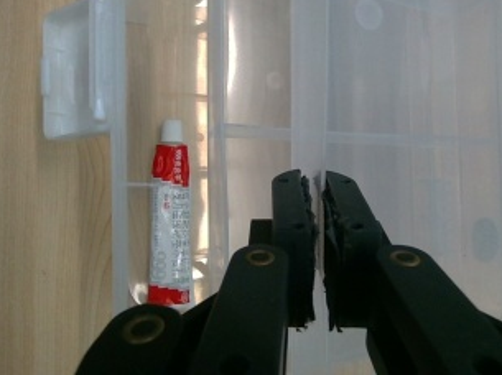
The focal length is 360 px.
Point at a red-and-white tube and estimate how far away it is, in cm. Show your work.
Position in the image: (170, 263)
Opposite edges: (152, 212), (190, 212)
Size in pixels = 190 − 152 = 38 px
Real size ≈ 2.5 cm
Distance = focal length × real size / size in pixels = 360 × 2.5 / 38 = 23.7 cm
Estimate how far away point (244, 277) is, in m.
0.066
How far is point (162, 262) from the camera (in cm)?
24.0
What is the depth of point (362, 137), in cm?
20.3
